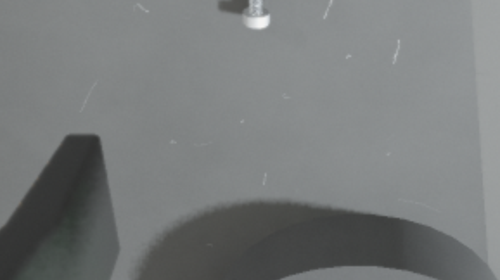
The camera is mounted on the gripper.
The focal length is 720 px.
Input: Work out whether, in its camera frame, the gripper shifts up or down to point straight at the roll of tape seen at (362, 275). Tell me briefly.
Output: I'd say down.
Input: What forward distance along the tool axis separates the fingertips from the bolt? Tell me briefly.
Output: 10.0 cm from the fingertips.
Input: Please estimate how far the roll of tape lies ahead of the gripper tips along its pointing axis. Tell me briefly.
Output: 8.3 cm or so.
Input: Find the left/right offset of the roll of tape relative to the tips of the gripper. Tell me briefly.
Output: 1.6 cm to the right, roughly.
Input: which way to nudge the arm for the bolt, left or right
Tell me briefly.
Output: Left, I think.
